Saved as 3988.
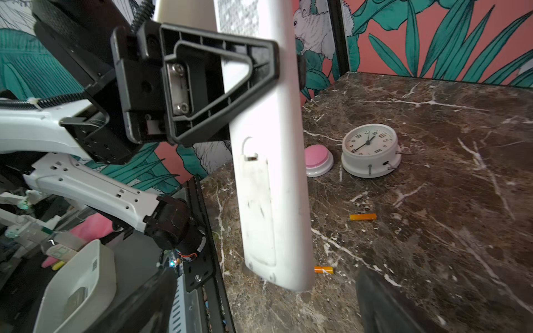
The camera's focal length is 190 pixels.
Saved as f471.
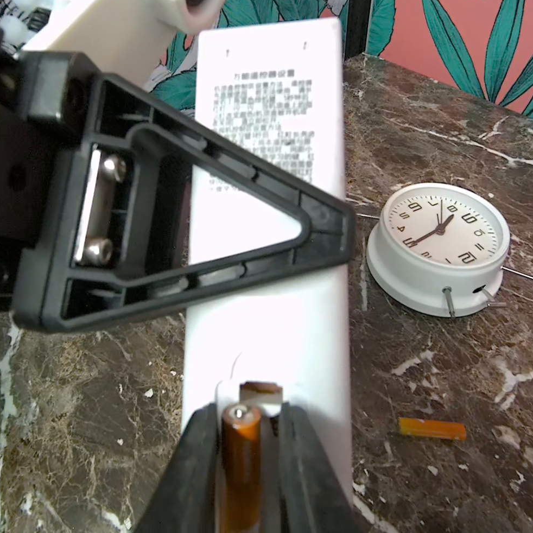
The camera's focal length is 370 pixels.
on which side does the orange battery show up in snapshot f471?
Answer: right
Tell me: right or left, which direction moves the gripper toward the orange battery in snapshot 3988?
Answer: right
